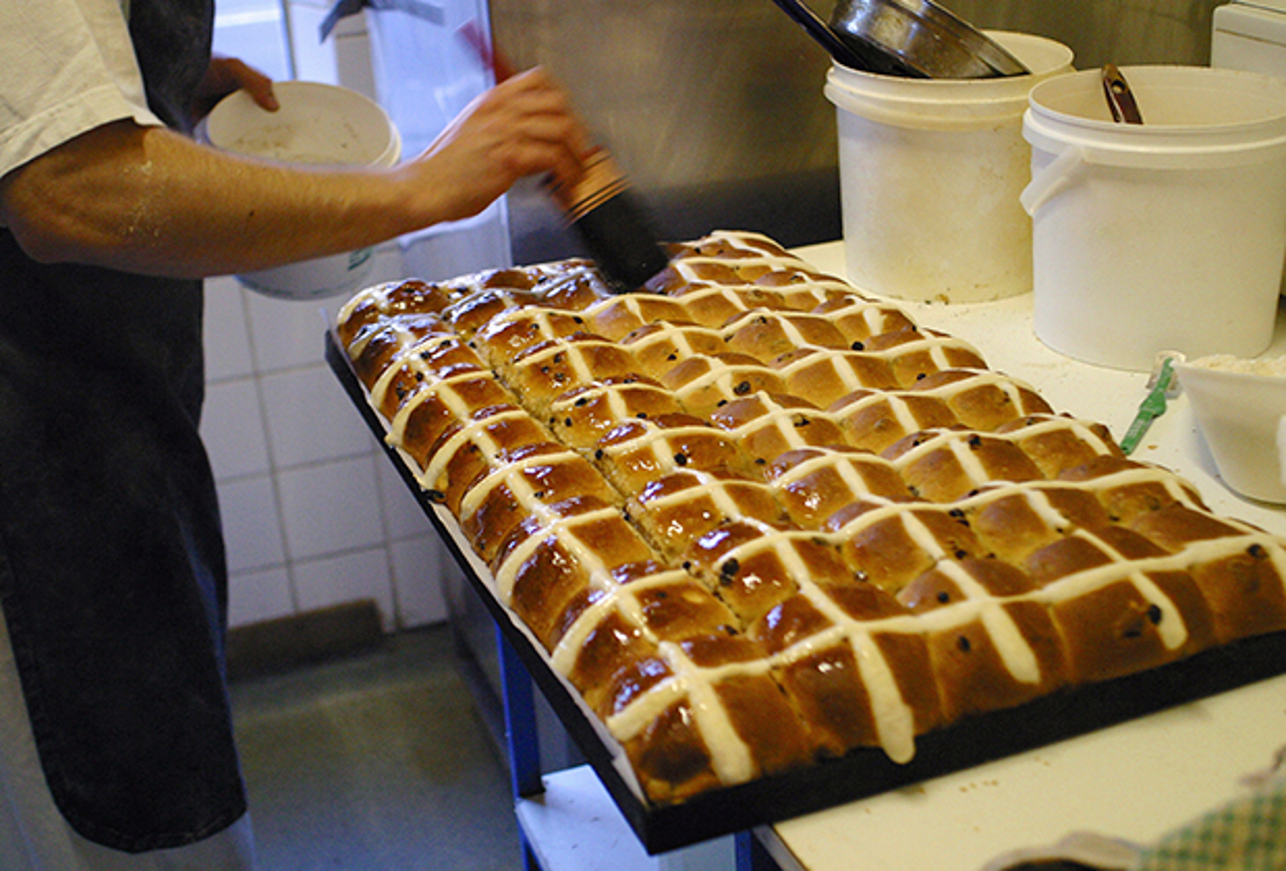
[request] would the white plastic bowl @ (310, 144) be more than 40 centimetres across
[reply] no
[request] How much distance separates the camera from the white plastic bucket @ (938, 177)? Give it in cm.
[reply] Around 164.5 centimetres.
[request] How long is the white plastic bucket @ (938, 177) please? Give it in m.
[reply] About 0.260 metres, I think.
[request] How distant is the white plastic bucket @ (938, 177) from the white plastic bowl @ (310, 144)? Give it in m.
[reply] Straight line: 0.595 metres.
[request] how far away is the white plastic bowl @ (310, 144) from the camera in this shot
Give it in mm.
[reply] Maybe 1690 millimetres.
